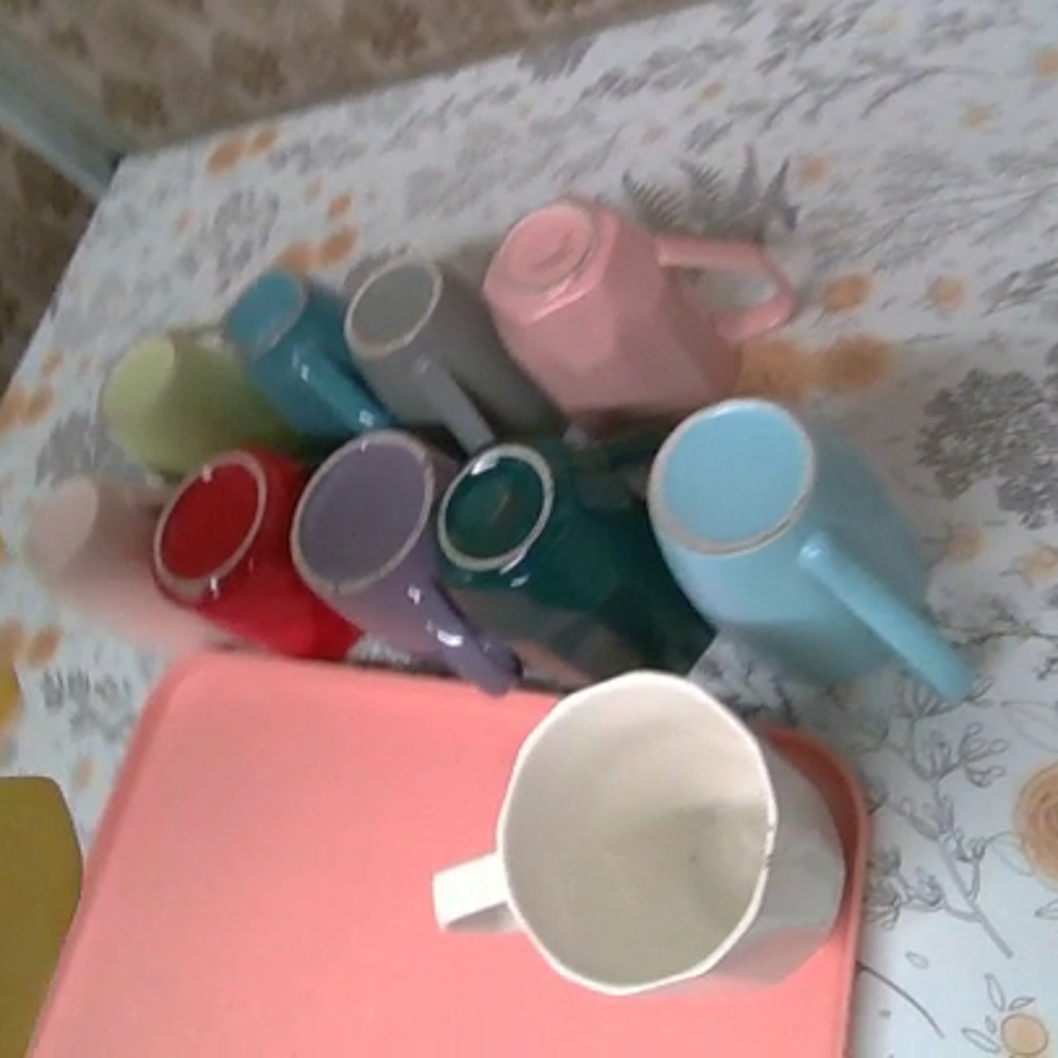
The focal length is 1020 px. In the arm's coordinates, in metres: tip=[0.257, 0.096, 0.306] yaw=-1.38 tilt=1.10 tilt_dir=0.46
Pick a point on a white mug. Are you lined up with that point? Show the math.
White mug: pixel (668, 856)
Going straight down, the gripper lands at: (1021, 1013)
Error right in the picture: about -0.097 m
Error up in the picture: about 0.050 m
Picture right, in the arm's axes = (cos(yaw), sin(yaw)) = (cos(-1.38), sin(-1.38)) = (0.190, -0.982)
Picture up, in the arm's axes = (-sin(yaw), cos(yaw)) = (0.982, 0.190)
Move = error right * picture right + error up * picture up = -0.097 * (0.190, -0.982) + 0.050 * (0.982, 0.190) = (0.031, 0.105) m
Target = tip + move = (0.257, 0.096) + (0.031, 0.105) = (0.288, 0.201) m
Distance to move = sqrt(0.031^2 + 0.105^2) = 0.109 m
Lined up (within 0.02 m)? 0.109 >= 0.02, so no
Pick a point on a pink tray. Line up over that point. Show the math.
Pink tray: pixel (290, 803)
Going straight down, the gripper lands at: (1021, 1013)
Error right in the picture: about -0.299 m
Error up in the picture: about 0.099 m
Picture right, in the arm's axes = (cos(yaw), sin(yaw)) = (cos(-1.38), sin(-1.38)) = (0.190, -0.982)
Picture up, in the arm's axes = (-sin(yaw), cos(yaw)) = (0.982, 0.190)
Move = error right * picture right + error up * picture up = -0.299 * (0.190, -0.982) + 0.099 * (0.982, 0.190) = (0.040, 0.312) m
Target = tip + move = (0.257, 0.096) + (0.040, 0.312) = (0.297, 0.408) m
Distance to move = sqrt(0.040^2 + 0.312^2) = 0.315 m
Lined up before moving (within 0.02 m)? 0.315 >= 0.02, so no
